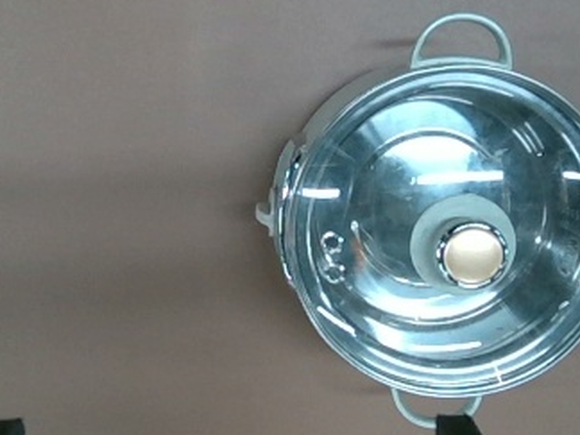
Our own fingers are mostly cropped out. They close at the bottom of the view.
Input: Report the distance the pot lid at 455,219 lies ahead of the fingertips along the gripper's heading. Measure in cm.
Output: approx. 28.1cm
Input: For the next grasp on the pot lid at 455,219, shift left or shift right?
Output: right
